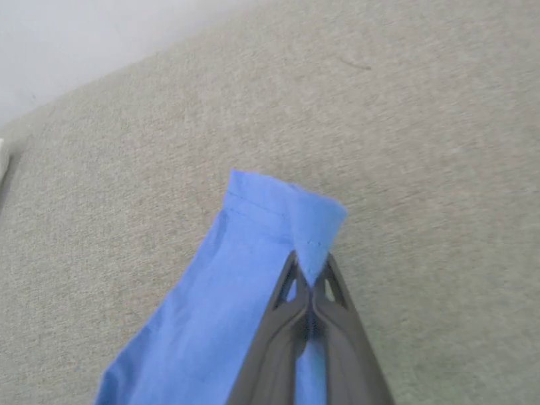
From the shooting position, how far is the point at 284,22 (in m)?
0.228

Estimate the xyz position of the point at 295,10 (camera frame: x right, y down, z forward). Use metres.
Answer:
(0.018, -0.132, 0.231)

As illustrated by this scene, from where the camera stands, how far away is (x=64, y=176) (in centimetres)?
23.3

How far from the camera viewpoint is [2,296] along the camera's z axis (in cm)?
20.7

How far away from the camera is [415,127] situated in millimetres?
164

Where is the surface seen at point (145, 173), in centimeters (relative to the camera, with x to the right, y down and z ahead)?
(-7.4, -1.7, 20.8)

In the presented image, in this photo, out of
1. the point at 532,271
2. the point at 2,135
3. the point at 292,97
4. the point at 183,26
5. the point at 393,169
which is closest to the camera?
the point at 532,271

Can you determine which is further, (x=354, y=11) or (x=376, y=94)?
(x=354, y=11)

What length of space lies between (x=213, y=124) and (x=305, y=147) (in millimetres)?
63

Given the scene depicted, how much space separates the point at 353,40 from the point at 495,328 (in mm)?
176

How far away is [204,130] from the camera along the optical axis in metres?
0.208

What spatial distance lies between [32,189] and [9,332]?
0.310 ft

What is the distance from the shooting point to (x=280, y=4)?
0.241 meters

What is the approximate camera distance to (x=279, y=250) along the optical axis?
15.0 centimetres

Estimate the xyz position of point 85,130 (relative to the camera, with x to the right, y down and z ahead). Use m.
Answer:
(-0.129, -0.051, 0.248)

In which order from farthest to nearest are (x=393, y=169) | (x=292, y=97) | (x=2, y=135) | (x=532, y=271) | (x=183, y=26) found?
(x=183, y=26)
(x=2, y=135)
(x=292, y=97)
(x=393, y=169)
(x=532, y=271)

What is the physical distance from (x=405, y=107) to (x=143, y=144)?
6.30 inches

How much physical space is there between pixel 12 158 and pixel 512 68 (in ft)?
1.113

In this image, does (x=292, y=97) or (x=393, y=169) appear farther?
(x=292, y=97)

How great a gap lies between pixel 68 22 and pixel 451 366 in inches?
16.28

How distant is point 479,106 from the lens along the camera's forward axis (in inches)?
6.24

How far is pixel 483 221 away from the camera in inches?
5.36

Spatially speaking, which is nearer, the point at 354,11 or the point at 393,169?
the point at 393,169
